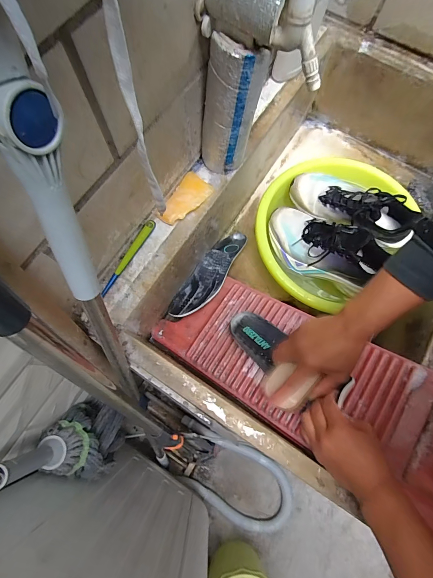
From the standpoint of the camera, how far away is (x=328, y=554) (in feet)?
3.318

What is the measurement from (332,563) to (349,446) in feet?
3.341

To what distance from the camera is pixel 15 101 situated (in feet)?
0.483

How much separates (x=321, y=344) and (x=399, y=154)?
2.107 feet

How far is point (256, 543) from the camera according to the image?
1.019 meters

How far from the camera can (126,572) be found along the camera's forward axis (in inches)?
18.66

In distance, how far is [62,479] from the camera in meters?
0.562

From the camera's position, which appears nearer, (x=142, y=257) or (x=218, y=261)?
(x=142, y=257)

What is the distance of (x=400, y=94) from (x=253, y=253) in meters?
0.479

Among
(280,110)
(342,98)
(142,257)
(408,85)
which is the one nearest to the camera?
(142,257)

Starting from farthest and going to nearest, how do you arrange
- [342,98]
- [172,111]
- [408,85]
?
[342,98]
[408,85]
[172,111]

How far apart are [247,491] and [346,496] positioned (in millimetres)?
848

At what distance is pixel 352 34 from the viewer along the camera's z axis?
0.623m

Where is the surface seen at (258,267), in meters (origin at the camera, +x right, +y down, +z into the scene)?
(0.098, -0.050, 0.675)

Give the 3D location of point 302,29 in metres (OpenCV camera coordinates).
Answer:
(0.090, -0.271, 0.305)

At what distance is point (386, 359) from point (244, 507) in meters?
0.936

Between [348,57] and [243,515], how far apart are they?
138.9 centimetres

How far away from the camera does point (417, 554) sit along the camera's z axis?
284 mm

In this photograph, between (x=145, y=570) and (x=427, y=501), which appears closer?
(x=427, y=501)

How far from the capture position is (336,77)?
2.249 feet

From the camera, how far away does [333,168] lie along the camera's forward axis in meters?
0.638

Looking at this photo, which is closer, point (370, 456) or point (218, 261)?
point (370, 456)

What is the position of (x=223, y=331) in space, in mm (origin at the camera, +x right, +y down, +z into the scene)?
(14, 80, 552)
